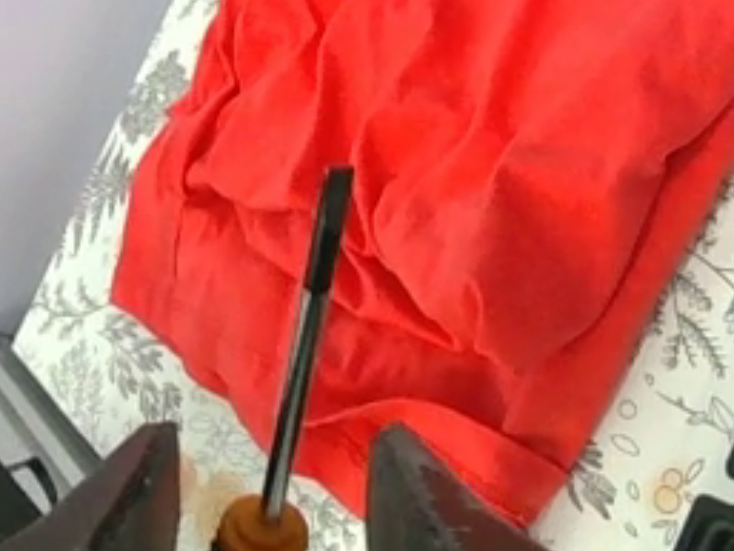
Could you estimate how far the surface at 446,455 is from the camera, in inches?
About 15 in.
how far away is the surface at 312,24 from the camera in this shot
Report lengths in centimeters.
About 49 cm.
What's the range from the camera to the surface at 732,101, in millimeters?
About 353 mm.
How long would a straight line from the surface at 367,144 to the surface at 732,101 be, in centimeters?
About 14 cm.
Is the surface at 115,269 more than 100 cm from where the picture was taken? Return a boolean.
False
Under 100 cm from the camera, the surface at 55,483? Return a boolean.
True
